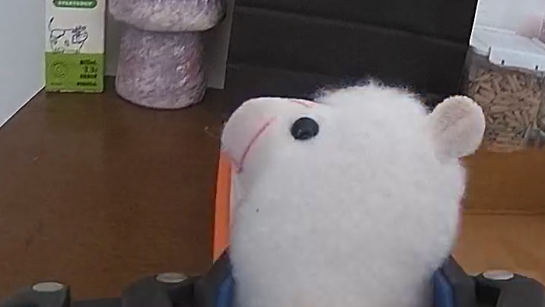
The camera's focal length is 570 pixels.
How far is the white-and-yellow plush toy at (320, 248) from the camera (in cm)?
12.6
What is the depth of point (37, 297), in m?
0.087
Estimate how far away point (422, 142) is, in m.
0.136
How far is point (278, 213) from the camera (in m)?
0.121
